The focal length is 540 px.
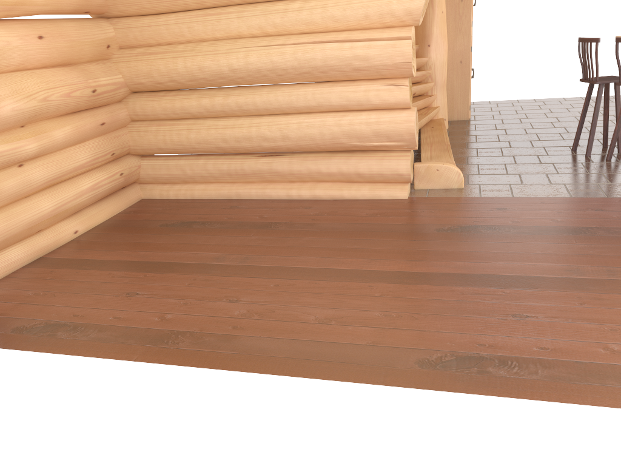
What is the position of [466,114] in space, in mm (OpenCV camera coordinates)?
(2602, -1973, 8996)

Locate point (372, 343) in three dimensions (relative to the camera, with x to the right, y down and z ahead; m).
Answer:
(0.36, 0.63, 3.08)

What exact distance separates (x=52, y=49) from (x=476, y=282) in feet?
13.7

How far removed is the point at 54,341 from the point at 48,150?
217cm

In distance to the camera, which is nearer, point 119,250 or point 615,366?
point 615,366

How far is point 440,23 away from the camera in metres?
7.88

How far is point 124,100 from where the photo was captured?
5915mm

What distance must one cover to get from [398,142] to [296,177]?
1.14 m

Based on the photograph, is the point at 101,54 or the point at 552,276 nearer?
the point at 552,276

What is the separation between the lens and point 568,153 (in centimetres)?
653

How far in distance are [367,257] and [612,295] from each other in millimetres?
1677

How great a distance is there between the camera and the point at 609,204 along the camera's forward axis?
15.8ft

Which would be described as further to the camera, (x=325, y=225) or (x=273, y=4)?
(x=273, y=4)

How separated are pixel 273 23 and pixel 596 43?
11.6 ft

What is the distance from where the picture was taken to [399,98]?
5.11 m

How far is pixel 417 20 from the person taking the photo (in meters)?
4.94

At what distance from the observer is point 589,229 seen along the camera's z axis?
14.2ft

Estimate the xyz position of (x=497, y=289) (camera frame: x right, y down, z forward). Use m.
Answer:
(1.23, 0.37, 3.54)

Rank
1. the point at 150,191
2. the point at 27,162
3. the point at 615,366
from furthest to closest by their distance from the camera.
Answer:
the point at 150,191 → the point at 27,162 → the point at 615,366

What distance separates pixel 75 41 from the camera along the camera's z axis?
5.15 meters

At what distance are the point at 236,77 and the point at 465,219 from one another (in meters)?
2.64

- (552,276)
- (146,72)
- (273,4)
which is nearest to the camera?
(552,276)

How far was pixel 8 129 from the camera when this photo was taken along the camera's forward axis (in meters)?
4.46
